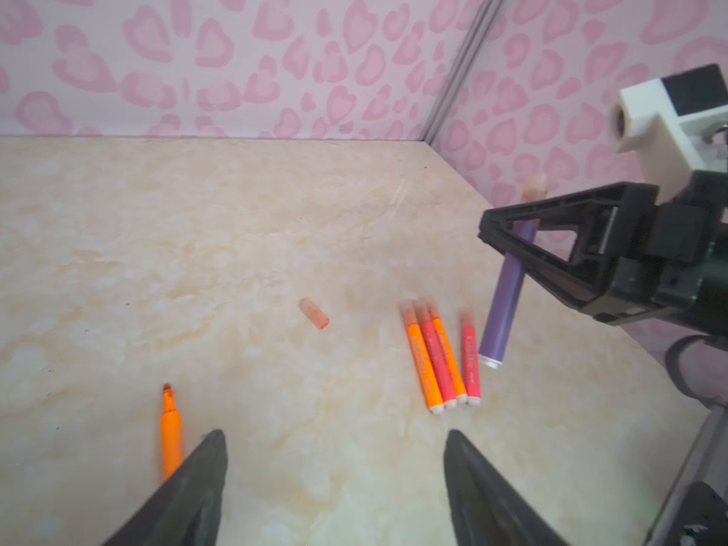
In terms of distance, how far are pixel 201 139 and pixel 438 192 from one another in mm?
470

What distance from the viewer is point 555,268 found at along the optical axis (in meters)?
0.207

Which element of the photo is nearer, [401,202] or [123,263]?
[123,263]

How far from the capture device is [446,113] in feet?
2.667

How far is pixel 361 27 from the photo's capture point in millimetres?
565

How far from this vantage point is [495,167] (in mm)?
757

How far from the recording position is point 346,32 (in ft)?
1.829

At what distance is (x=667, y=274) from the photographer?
0.528ft

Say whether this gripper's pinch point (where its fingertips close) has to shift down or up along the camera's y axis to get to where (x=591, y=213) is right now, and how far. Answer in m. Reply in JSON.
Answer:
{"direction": "up", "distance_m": 0.086}

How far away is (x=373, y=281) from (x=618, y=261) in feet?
0.931

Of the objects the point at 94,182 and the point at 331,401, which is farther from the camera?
the point at 94,182

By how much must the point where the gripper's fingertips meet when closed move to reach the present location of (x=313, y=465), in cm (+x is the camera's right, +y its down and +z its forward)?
(-3.4, 10.5, 16.9)

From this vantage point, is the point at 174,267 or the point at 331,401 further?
the point at 174,267

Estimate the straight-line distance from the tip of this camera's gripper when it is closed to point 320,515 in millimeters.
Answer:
200

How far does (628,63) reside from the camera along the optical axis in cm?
55.7

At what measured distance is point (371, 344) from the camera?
36.4cm

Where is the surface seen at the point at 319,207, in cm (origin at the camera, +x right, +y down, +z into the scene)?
(-7.6, -9.9, 49.4)

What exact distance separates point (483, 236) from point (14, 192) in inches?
19.80

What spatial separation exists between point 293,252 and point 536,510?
0.370 m

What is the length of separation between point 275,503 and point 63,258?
0.312 meters

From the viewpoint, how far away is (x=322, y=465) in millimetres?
265

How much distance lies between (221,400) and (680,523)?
1.629ft

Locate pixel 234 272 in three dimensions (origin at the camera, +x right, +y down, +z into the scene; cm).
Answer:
(-15.8, 0.0, 35.5)

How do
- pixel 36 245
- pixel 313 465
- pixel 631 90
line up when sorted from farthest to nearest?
1. pixel 36 245
2. pixel 313 465
3. pixel 631 90

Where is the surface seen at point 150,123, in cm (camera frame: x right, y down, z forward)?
(-35.5, -23.2, 47.3)

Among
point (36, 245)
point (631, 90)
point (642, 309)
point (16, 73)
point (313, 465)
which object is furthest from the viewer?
point (16, 73)

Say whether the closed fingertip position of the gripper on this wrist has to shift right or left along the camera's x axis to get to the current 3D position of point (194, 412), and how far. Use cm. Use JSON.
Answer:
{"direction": "left", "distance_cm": 13.7}
